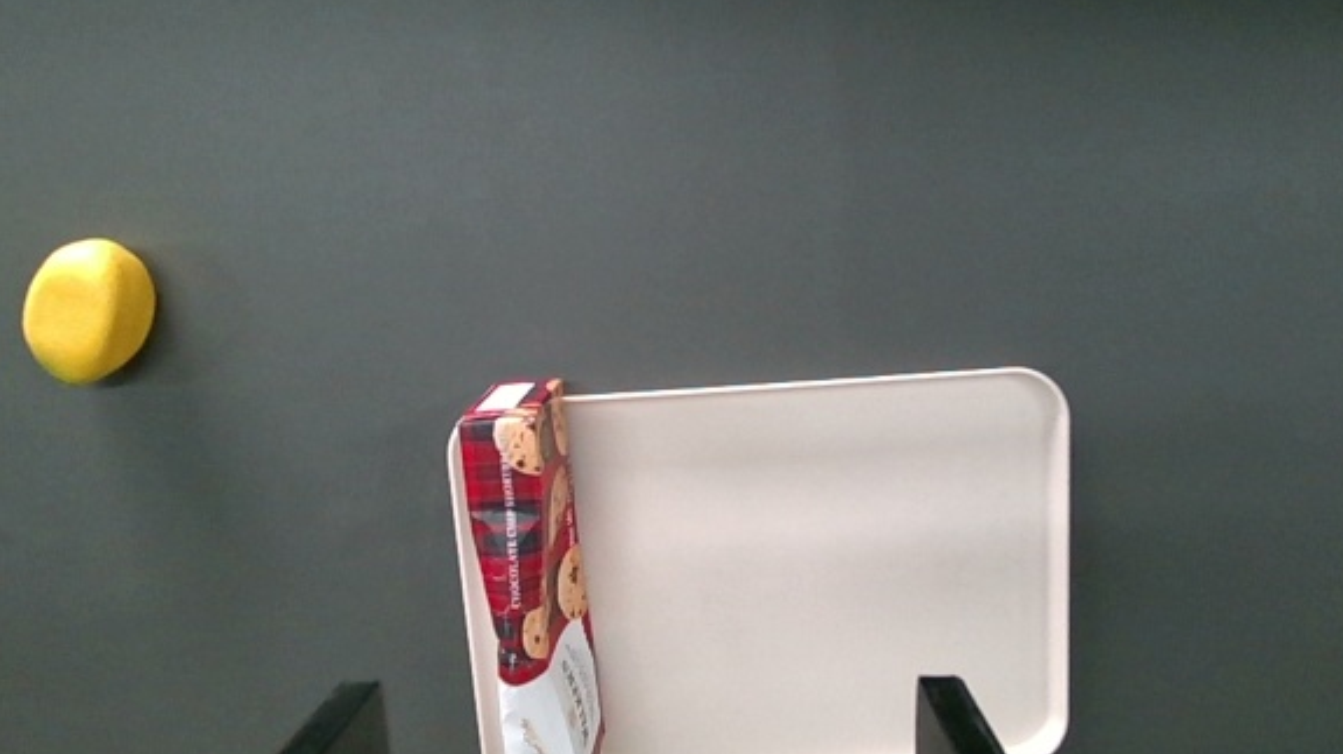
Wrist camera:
> Would the yellow fruit seen at x=87, y=311 go between two walls 2 inches apart? Yes or no?
no
> Can you tell how far the box seen at x=538, y=594 is from the camera? Give it in inches.
around 18.0 inches
